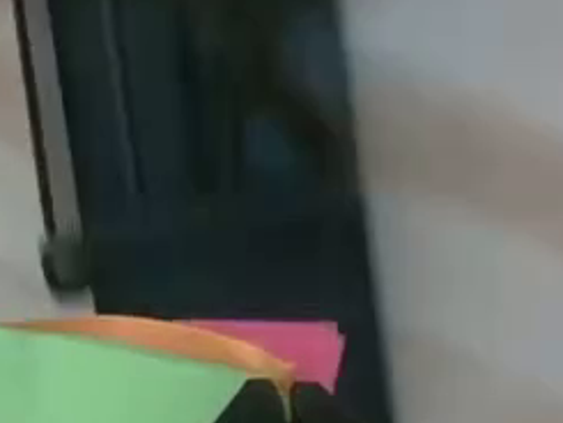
Of the spot at (111, 359) and the spot at (207, 290), the one with the larger depth is the spot at (207, 290).
Seen from the camera, the spot at (444, 127) lies at a depth of 271 millimetres.
The estimated distance from the spot at (187, 40) to the spot at (86, 60) is 39 millimetres.
Measured from the camera, the spot at (86, 60) is 278 millimetres away.
The photo places the spot at (529, 329) at a depth of 270 millimetres.
The spot at (162, 33) appears at a camera distance of 274 millimetres.
From the lens, the spot at (187, 40) is about 274 millimetres away.
